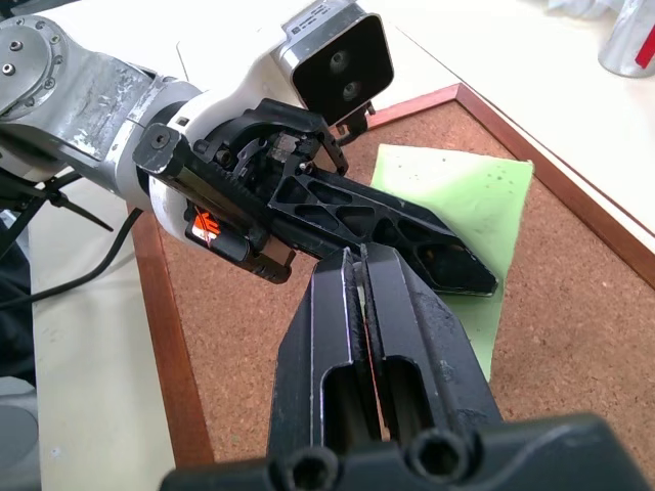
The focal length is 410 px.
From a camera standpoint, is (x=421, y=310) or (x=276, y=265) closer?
(x=421, y=310)

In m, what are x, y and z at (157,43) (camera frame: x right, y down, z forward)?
(-0.184, -0.224, 0.441)

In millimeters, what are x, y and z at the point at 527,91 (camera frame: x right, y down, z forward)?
(185, -140, 363)

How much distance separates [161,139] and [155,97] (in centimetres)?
6.1

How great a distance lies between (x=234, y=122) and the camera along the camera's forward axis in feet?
0.46

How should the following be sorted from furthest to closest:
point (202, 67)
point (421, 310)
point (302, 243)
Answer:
point (202, 67)
point (302, 243)
point (421, 310)

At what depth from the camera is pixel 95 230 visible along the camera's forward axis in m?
0.29

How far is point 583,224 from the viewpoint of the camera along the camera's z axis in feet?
0.88

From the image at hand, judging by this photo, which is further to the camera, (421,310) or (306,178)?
(306,178)

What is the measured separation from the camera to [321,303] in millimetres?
77

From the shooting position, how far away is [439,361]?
2.45 inches

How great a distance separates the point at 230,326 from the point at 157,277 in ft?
0.20

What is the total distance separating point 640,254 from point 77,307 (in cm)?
35.8

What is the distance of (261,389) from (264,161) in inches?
5.14

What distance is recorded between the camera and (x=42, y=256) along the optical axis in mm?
282

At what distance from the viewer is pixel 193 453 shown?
0.20 meters

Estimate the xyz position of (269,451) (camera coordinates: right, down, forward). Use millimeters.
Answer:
(-8, 31, 61)

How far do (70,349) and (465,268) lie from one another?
0.24 m

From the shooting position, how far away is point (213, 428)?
20.6 centimetres

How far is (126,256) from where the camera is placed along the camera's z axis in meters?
0.28

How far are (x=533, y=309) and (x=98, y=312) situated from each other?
268 millimetres

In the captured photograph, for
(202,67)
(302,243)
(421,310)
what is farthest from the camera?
(202,67)
